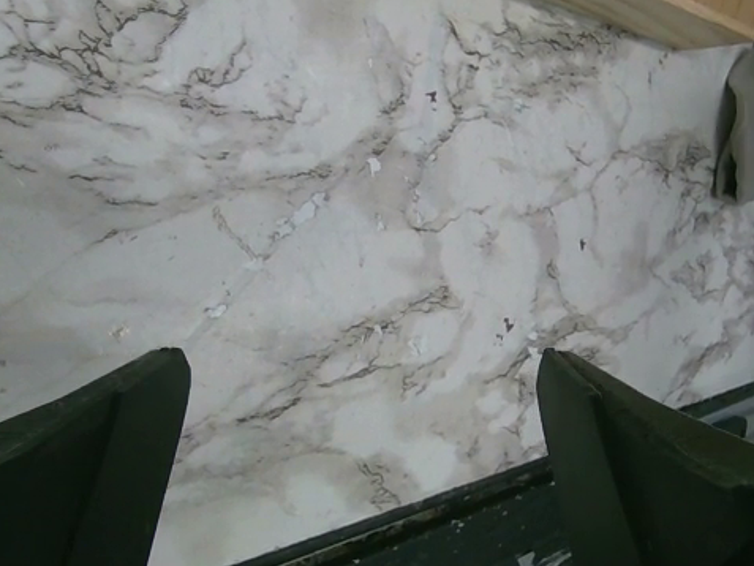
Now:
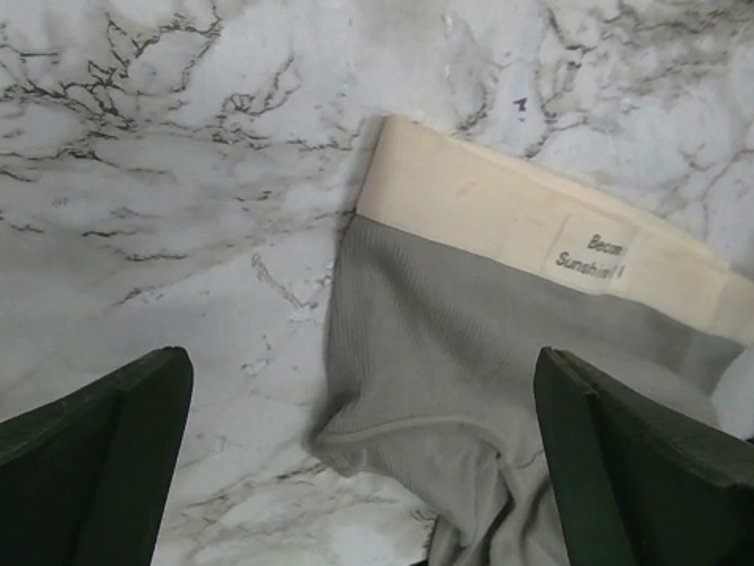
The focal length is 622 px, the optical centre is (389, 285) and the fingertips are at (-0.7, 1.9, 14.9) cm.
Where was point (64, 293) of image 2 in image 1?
[51, 228]
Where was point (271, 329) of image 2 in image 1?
[229, 276]
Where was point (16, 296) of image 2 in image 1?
[10, 227]
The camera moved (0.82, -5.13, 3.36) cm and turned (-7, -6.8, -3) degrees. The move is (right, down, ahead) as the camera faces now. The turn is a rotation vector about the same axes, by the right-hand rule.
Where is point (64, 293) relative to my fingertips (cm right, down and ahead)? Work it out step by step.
In image 1: (51, 228)
Lens distortion: small
With the camera's turn undone = (51, 228) rotated by (7, 6.8, 3) degrees = (141, 140)
Shift in y = 140 - 293 = -153 px
Pixels from centre = 140 - 285 = -145 px
Depth = (focal length × move down - pixels from centre × move ahead) / shift = (622 × (-5.13) - (-145) × 3.36) / (-153) = (-3190.86 - (-487.2)) / (-153) = -2703.66 / (-153) = 17.7 cm
Right of the camera = (x - centre x) × depth / focal length = (64 - 389) × 17.7 / 622 = -9.2 cm
Down from the camera = (y - centre y) × depth / focal length = (293 - 285) × 17.7 / 622 = 0.2 cm
Offset = (right, down, depth) - fingertips = (-9.2, 0.2, 17.7) - (-0.7, 1.9, 14.9) = (-8.5, -1.7, 2.8) cm
Would closing now pinch that exact spot? no
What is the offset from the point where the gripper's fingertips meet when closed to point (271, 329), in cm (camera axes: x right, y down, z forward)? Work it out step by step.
In image 1: (229, 276)
Lens distortion: small
With the camera's turn undone = (229, 276) rotated by (7, 6.8, 3) degrees = (307, 194)
Shift in y = 194 - 329 = -135 px
Pixels from centre = 194 - 285 = -91 px
Depth = (focal length × move down - pixels from centre × move ahead) / shift = (622 × (-5.13) - (-91) × 3.36) / (-135) = (-3190.86 - (-305.76)) / (-135) = -2885.1 / (-135) = 21.4 cm
Right of the camera = (x - centre x) × depth / focal length = (271 - 389) × 21.4 / 622 = -4.1 cm
Down from the camera = (y - centre y) × depth / focal length = (329 - 285) × 21.4 / 622 = 1.5 cm
Offset = (right, down, depth) - fingertips = (-4.1, 1.5, 21.4) - (-0.7, 1.9, 14.9) = (-3.4, -0.4, 6.5) cm
Would closing now pinch that exact spot? no
